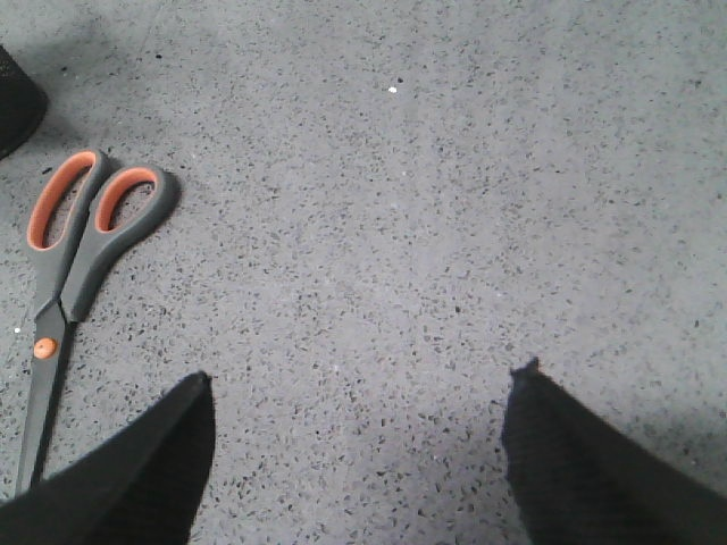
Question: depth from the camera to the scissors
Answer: Approximately 28.7 cm.

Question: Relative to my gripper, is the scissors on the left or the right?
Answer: Left.

